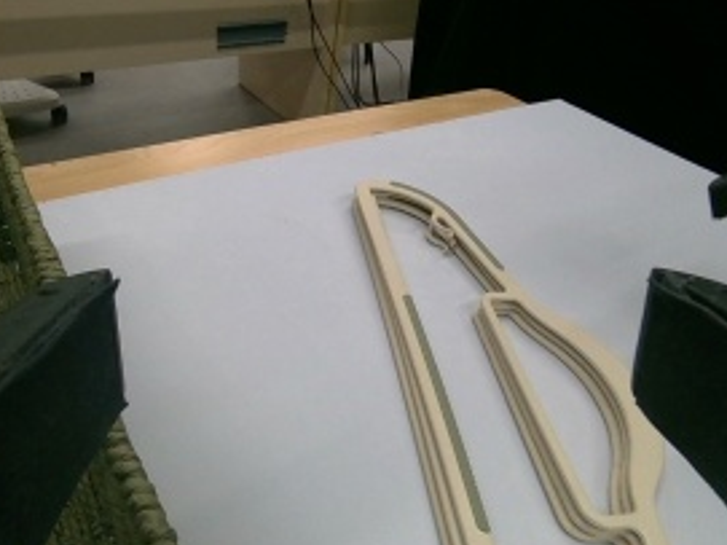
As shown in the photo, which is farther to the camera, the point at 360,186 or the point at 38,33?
the point at 38,33

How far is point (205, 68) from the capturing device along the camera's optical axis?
7.464 ft

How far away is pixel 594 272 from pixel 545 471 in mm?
192

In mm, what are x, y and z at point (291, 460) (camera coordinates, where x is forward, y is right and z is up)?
(274, -35, -88)

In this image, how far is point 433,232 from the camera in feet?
1.460

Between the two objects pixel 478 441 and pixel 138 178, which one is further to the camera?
pixel 138 178

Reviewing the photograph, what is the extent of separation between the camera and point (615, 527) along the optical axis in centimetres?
26.7

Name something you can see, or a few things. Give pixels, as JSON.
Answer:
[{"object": "hanger", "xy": [505, 377]}]

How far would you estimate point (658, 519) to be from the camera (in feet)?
0.905

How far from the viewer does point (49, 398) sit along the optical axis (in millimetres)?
70

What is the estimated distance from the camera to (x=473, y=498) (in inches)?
10.61

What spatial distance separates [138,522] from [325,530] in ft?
0.467

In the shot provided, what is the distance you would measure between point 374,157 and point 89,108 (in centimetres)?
167.7

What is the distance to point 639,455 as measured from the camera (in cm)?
30.4

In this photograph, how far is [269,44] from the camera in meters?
1.588

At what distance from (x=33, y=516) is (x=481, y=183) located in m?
0.490

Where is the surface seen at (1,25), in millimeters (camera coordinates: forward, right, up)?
(1182, -783, 534)

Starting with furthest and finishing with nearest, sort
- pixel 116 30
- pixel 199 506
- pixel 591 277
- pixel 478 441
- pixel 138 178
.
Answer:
pixel 116 30 → pixel 138 178 → pixel 591 277 → pixel 478 441 → pixel 199 506
